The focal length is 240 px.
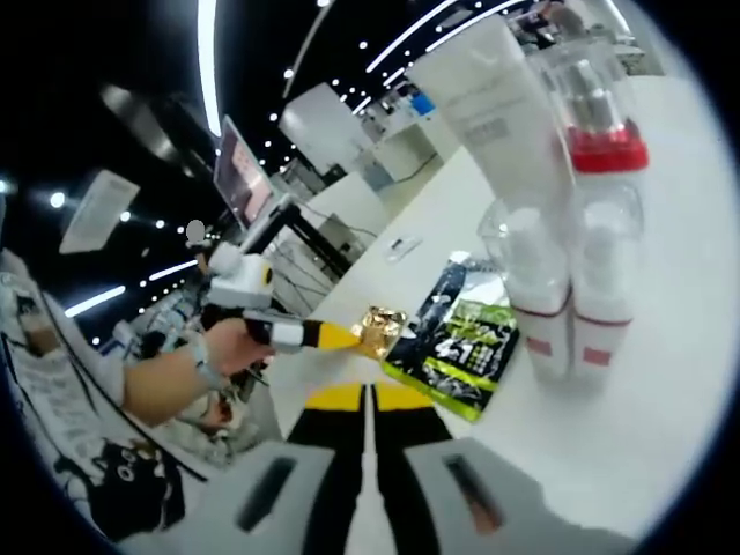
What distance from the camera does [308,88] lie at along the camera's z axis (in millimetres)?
3359

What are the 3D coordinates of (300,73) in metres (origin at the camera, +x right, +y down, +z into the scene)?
(-1.199, -3.426, 2.887)

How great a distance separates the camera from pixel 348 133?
3630mm

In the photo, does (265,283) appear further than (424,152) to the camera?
No

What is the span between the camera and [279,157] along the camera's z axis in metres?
4.036

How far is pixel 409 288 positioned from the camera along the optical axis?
30.5 cm

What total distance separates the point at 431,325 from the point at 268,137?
498.5 centimetres

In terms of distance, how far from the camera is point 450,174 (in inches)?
19.38

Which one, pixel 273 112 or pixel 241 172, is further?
pixel 273 112

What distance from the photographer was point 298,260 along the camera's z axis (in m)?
1.661

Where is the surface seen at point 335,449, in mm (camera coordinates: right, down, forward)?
(-11, 55, 62)

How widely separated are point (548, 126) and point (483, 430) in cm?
17.8

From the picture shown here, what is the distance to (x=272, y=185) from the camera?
446 mm

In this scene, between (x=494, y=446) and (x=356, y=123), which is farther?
(x=356, y=123)

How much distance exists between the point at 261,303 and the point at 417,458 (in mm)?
259

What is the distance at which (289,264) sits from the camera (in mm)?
1558

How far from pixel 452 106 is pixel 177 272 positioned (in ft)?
17.964

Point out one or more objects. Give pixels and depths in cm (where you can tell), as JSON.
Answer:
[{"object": "gold sachet", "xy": [378, 327], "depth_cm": 28.2}, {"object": "green sachet", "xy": [457, 347], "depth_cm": 19.2}, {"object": "white tube", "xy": [503, 110], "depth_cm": 7.3}, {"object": "red-collared pump bottle", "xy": [594, 133]}]
